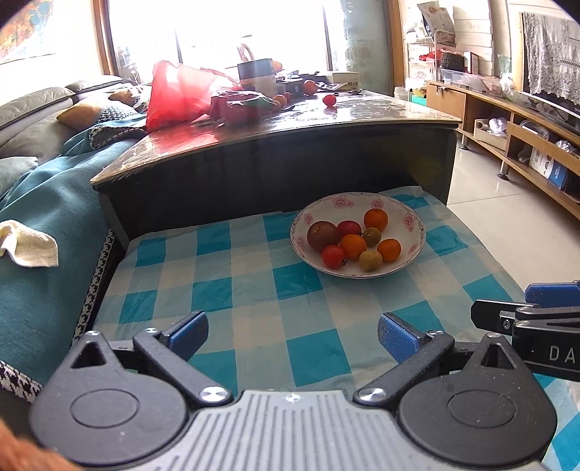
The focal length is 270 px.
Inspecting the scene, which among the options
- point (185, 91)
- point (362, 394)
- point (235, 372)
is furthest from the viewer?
point (185, 91)

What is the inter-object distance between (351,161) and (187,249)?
293mm

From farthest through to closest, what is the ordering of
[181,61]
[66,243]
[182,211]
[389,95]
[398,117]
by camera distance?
[389,95]
[181,61]
[182,211]
[398,117]
[66,243]

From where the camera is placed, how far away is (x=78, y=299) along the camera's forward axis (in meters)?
0.279

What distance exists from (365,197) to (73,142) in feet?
2.886

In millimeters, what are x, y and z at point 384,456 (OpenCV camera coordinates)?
(18, 40, 39)

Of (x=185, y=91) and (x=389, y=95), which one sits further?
(x=389, y=95)

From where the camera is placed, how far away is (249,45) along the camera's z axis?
2049 mm

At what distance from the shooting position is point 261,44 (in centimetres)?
204.2

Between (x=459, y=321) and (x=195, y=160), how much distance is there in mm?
401

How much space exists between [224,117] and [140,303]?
0.313 m

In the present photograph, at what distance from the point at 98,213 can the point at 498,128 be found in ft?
5.520

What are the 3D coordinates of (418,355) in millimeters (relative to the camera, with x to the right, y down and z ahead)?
(41, 34, 76)

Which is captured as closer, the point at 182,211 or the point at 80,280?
the point at 80,280

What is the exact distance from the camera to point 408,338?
99 millimetres

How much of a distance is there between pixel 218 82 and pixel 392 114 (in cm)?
43.0

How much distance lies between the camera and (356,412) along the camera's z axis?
5.3 centimetres

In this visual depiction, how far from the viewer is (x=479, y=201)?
896mm

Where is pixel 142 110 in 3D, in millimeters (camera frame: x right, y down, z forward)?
(-901, -849, 1283)

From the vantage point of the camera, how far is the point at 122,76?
1.845m

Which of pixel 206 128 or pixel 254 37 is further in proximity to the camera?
pixel 254 37

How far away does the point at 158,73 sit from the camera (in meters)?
0.532

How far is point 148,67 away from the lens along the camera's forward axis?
6.317ft
